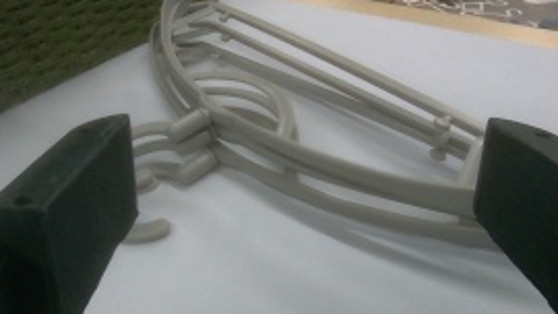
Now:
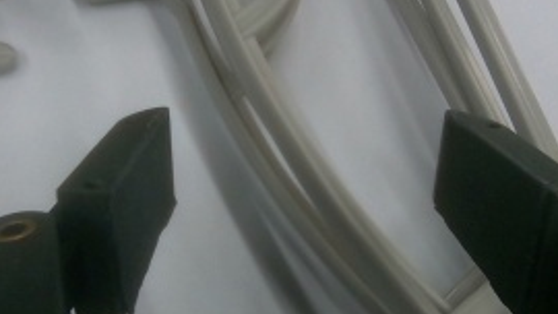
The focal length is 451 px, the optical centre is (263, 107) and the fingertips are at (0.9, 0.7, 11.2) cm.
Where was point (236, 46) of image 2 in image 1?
[285, 143]
